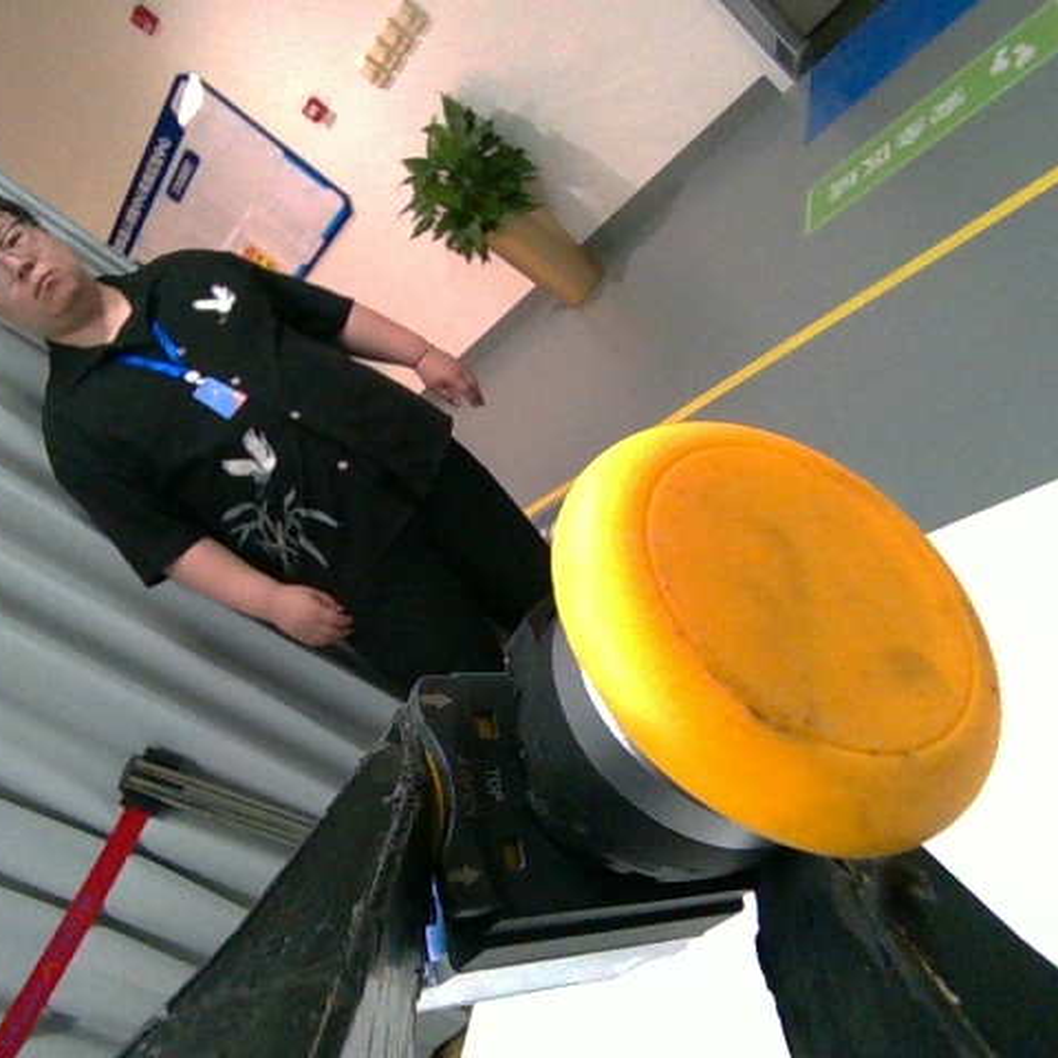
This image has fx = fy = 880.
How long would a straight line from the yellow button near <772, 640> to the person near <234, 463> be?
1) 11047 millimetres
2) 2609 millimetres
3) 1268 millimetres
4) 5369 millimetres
3
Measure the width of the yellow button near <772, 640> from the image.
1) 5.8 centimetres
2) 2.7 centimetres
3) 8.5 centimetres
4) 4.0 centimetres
4
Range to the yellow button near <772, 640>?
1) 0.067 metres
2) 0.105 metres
1
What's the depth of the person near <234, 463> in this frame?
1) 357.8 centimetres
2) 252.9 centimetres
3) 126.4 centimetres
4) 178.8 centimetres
3
